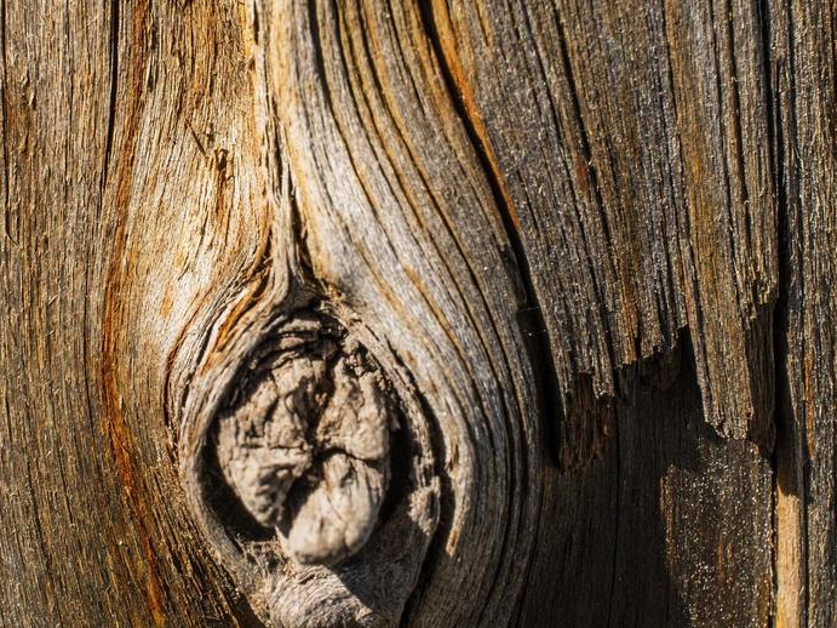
Operator: Check: the surface at x=762, y=574 nearer than 0.15 meters to camera? Reply YES or NO.
Robot: NO
Operator: How far is it from the wood knot near x=319, y=490 over to the knot in timber near x=309, y=440 in m?
Robot: 0.006 meters
Operator: Depth to the knot in timber near x=309, y=440, please. Report lengths in m.
Robot: 0.193 meters
Operator: At what distance from the camera does the wood knot near x=319, y=490 appear in m?
Robot: 0.193 meters
Operator: Straight-line distance, the surface at x=723, y=55 to the surface at x=172, y=611 in m?
Robot: 0.093 meters
Operator: Can you tell how far the surface at x=723, y=55 is from the camera in m?
Robot: 0.196 meters
